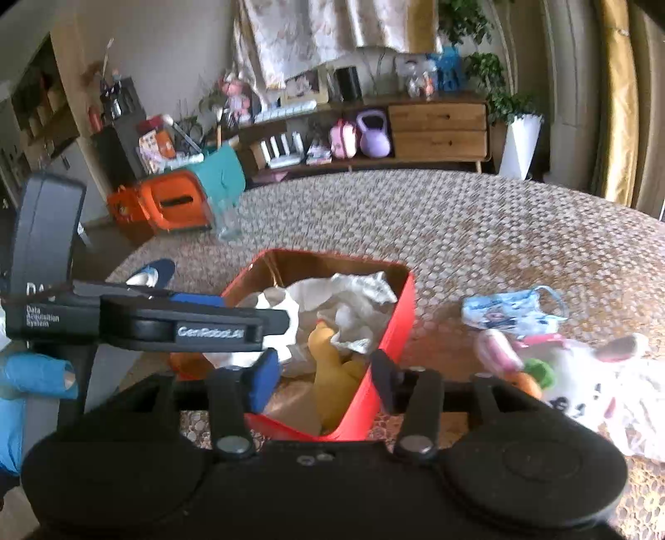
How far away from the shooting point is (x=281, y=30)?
4.392 feet

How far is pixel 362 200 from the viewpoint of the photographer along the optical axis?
1.783 ft

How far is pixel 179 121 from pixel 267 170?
988mm

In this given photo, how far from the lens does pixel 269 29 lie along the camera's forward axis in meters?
1.34

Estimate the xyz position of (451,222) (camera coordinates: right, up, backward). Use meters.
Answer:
(0.188, 0.093, -0.436)

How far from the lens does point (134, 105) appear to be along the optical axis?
192.7 cm

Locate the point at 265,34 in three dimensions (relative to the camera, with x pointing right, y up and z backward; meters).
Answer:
(-0.364, 1.483, -1.365)

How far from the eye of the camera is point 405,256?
15.67 inches

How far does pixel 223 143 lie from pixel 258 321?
0.53 m

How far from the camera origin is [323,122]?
1664 millimetres

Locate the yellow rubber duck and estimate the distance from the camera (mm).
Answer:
(333,366), 253 mm

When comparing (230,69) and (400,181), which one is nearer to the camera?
(400,181)

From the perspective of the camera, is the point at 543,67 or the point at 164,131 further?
the point at 164,131

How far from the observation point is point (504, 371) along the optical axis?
0.532 ft

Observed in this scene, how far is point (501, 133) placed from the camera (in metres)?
1.25

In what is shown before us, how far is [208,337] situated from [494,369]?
172 millimetres

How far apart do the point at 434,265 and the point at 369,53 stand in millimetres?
1689

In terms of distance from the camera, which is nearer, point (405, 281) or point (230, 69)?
point (405, 281)
